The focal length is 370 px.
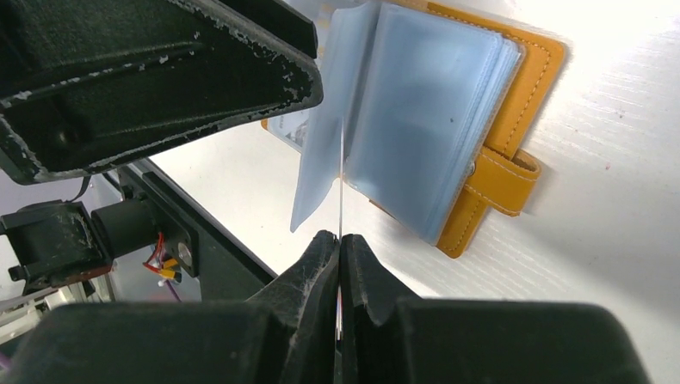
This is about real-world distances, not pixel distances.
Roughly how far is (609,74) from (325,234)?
0.114 metres

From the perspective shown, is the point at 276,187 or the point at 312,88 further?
the point at 276,187

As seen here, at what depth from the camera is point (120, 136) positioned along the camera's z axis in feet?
0.362

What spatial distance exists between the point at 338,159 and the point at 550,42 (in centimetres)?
11.0

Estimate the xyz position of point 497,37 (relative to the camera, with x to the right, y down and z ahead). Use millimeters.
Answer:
(59, -58, 138)

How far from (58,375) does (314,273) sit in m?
0.070

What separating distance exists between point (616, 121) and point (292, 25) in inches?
4.85

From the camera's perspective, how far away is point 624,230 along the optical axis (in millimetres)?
135

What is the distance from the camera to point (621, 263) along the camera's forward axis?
139 mm

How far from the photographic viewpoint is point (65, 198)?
2.151 feet

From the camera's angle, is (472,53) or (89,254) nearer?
(472,53)

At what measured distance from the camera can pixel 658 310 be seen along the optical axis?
136 millimetres

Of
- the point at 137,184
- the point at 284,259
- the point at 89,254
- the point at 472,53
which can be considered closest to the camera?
the point at 472,53

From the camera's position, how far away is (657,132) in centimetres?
12.1

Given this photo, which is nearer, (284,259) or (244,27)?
(244,27)

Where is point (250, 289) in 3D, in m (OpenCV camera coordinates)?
(-0.087, 0.096, 0.363)

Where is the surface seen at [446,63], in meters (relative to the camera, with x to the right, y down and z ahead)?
(0.044, -0.054, 0.153)

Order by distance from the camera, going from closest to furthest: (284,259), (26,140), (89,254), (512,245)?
(26,140), (512,245), (284,259), (89,254)

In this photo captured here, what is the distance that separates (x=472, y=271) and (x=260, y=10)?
0.153 meters

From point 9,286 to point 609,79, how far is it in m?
0.473

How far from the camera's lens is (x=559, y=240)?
15.3 centimetres

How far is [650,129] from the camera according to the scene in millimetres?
122

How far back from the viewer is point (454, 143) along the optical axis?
0.522 ft
